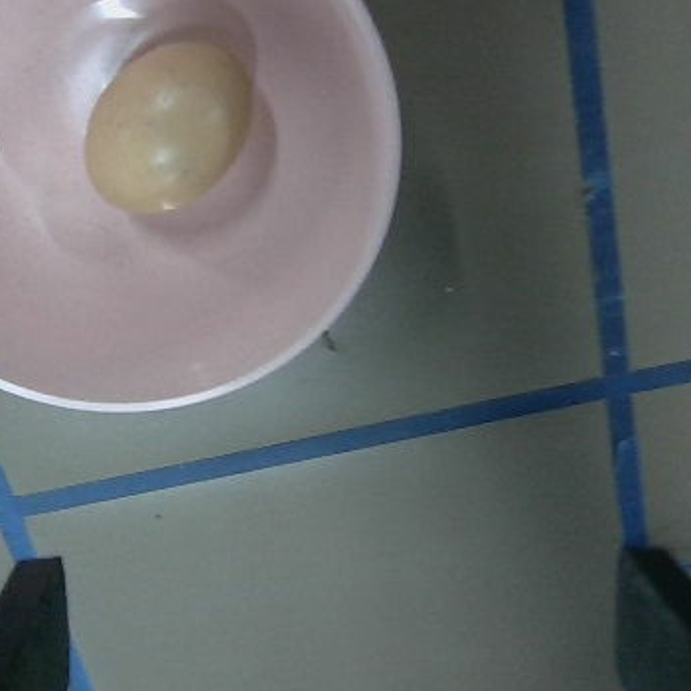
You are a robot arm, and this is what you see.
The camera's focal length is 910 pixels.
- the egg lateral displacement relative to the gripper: 4cm to the left
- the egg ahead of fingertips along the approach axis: 10cm
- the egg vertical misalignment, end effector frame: 8cm up
